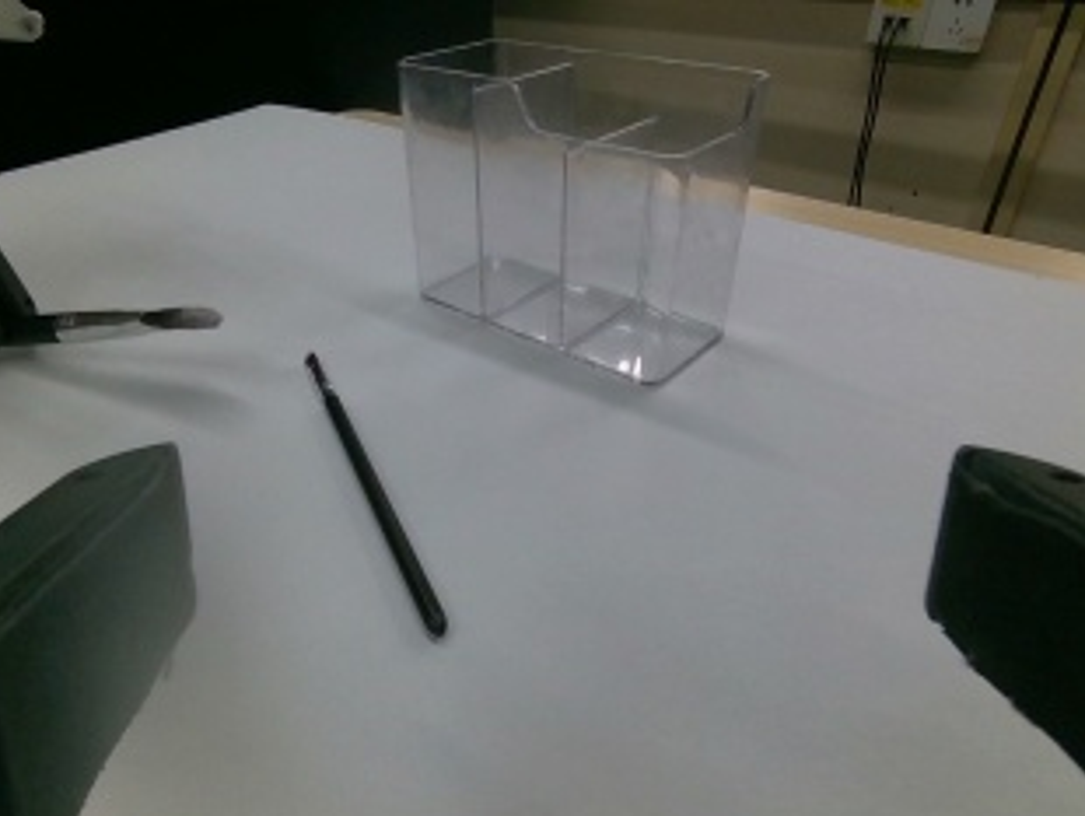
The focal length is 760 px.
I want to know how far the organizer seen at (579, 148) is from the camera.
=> That's 0.250 meters.
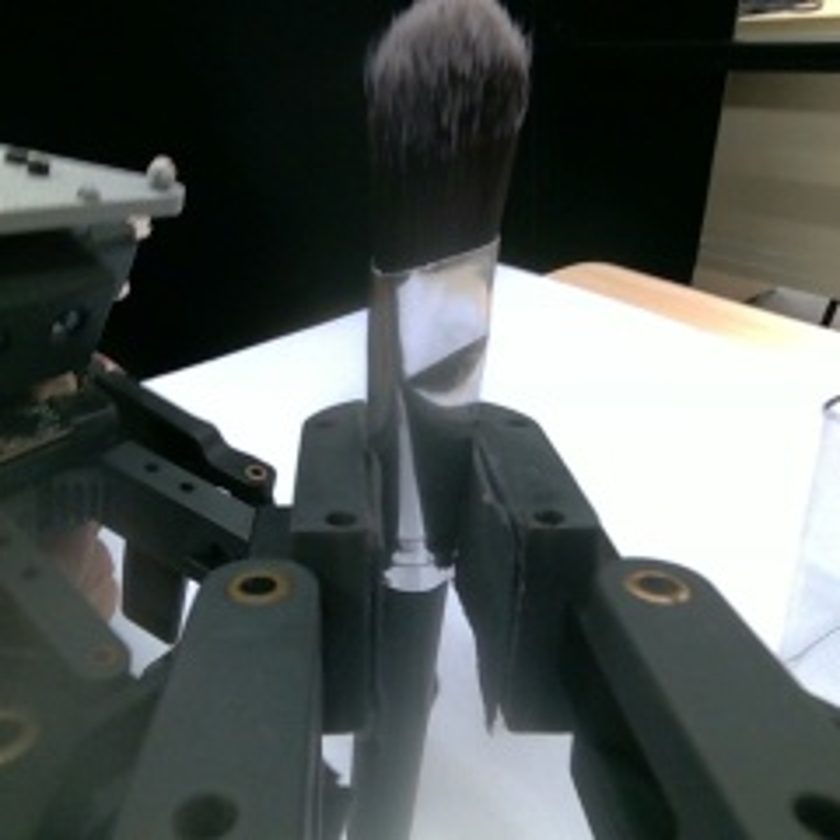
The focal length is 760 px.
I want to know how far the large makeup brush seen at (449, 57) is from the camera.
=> That's 0.068 meters.
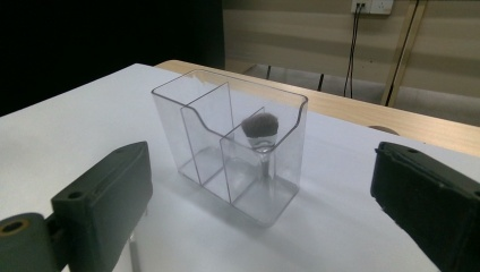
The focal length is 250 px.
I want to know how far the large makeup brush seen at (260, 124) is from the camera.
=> That's 0.218 meters.
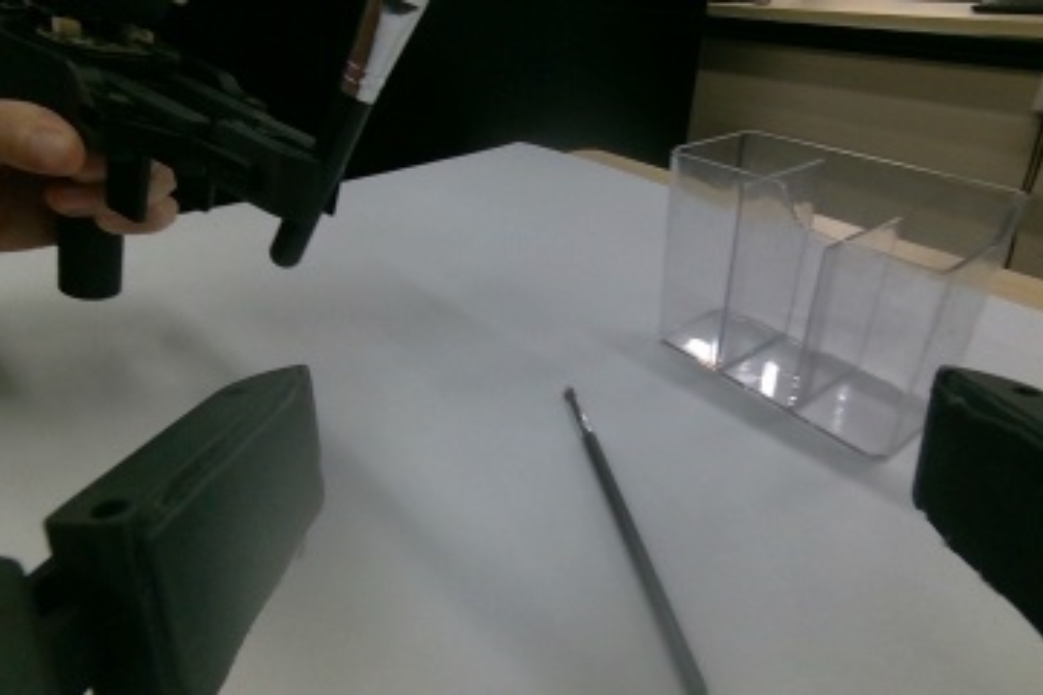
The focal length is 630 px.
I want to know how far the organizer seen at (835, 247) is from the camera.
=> That's 0.233 meters.
